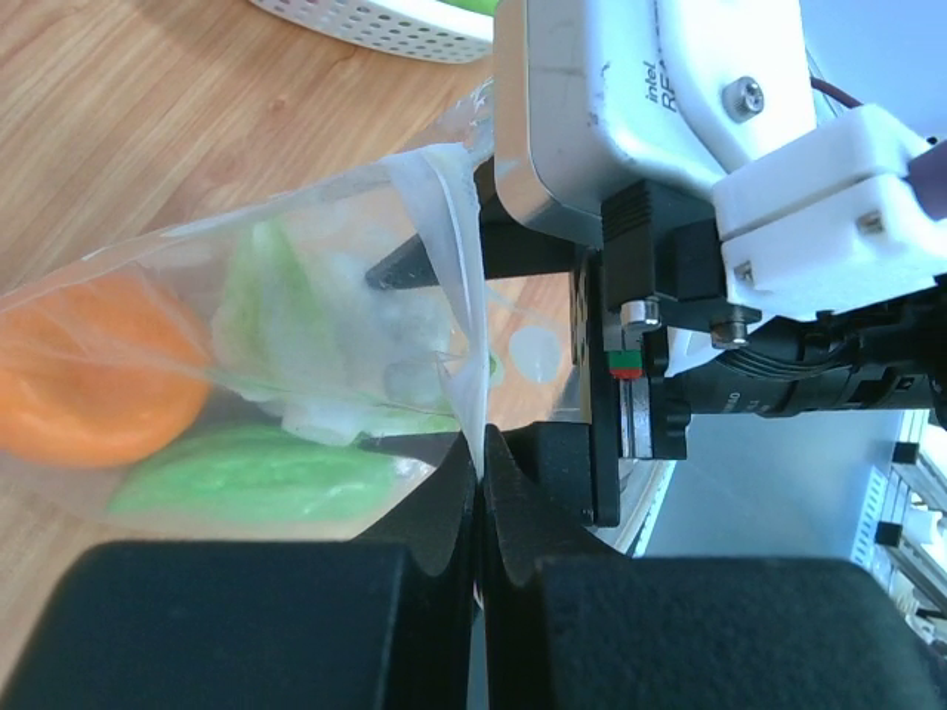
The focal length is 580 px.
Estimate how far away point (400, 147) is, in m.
0.358
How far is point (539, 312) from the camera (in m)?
0.416
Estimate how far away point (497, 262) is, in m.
0.209
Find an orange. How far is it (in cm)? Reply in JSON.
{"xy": [104, 355], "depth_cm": 24.7}
